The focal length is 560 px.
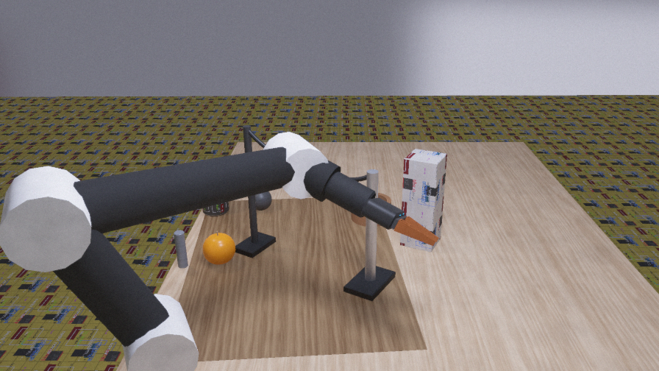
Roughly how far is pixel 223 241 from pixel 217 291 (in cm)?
11.5

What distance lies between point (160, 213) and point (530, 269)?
0.792m

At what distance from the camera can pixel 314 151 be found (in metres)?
0.896

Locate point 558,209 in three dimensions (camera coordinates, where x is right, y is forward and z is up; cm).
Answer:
(57.9, 142.7, -6.0)

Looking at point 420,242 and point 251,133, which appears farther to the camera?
point 420,242

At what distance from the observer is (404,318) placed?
3.348ft

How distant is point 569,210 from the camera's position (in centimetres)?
142.2

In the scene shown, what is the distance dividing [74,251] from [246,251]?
2.067 ft

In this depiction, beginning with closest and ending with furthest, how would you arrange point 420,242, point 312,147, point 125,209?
point 125,209
point 312,147
point 420,242

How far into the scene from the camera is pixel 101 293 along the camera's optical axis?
0.645 metres

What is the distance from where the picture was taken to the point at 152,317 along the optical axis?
0.692 meters

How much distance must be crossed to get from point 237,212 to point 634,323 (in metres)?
0.899

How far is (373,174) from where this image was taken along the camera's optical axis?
101.6cm

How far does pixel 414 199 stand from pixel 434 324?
29.7 cm

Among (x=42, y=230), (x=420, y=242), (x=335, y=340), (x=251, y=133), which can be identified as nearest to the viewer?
(x=42, y=230)

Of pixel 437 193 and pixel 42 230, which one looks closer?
pixel 42 230

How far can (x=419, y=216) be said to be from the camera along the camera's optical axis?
3.991ft

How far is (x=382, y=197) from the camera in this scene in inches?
55.04

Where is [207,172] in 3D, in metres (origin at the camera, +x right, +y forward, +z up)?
(-0.164, 0.763, 0.017)

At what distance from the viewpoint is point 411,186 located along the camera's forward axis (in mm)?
1199

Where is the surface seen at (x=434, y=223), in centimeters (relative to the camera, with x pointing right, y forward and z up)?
(22.5, 121.4, -8.1)

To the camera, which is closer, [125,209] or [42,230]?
[42,230]

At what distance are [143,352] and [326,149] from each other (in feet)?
4.044
